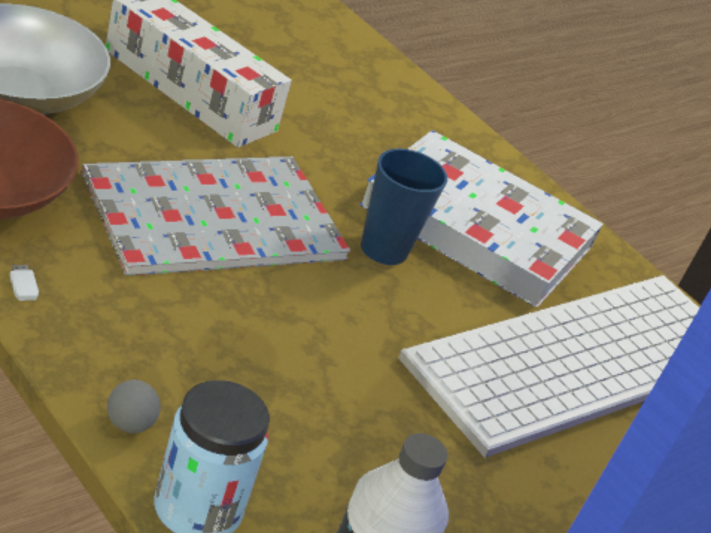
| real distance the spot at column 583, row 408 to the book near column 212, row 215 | 0.40 m |
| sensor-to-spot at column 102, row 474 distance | 1.00 m |
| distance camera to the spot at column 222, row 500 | 0.94 m |
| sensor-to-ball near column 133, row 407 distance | 1.01 m |
